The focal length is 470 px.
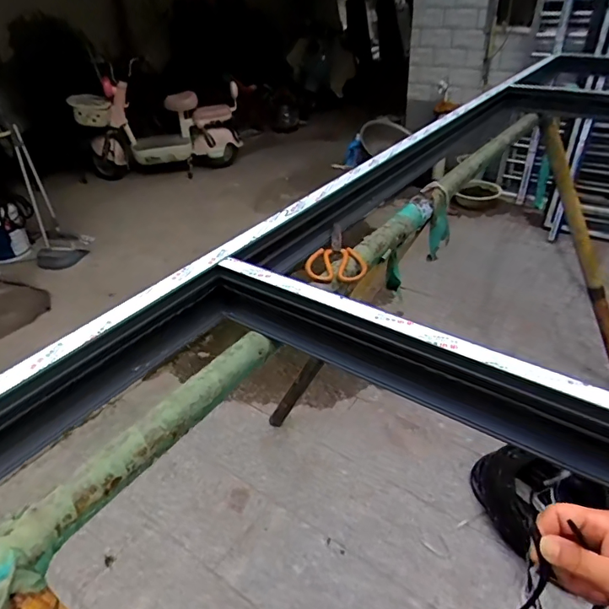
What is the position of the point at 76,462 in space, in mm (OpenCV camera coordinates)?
(-866, 600, 1780)

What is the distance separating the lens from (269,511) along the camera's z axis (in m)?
1.617

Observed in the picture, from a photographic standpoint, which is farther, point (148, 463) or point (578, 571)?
point (148, 463)

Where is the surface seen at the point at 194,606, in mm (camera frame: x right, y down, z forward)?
(-326, 893, 1389)

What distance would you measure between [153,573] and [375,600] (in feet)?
2.255

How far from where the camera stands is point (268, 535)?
1556 millimetres

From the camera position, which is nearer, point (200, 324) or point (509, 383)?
point (509, 383)

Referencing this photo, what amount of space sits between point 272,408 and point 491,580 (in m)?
1.000

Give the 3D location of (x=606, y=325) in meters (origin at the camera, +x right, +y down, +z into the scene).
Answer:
(1.336, 0.091, 2.072)

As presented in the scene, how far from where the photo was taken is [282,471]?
68.66 inches

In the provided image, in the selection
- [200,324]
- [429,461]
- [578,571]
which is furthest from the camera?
[429,461]

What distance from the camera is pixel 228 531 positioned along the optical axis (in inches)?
61.67

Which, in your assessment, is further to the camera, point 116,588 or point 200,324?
point 116,588

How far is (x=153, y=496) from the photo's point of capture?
5.530 ft

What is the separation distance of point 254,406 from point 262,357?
1442 millimetres

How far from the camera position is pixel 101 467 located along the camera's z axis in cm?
49.6

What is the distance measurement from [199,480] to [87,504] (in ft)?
4.341

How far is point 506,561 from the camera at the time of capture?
150.4 cm

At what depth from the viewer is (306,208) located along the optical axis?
0.844 metres

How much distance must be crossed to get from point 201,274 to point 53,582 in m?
1.332

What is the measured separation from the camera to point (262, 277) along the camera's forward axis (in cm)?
65.3

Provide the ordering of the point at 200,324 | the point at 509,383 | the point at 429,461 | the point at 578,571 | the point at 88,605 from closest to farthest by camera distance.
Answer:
the point at 578,571 < the point at 509,383 < the point at 200,324 < the point at 88,605 < the point at 429,461

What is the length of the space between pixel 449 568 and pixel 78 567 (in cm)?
117.2
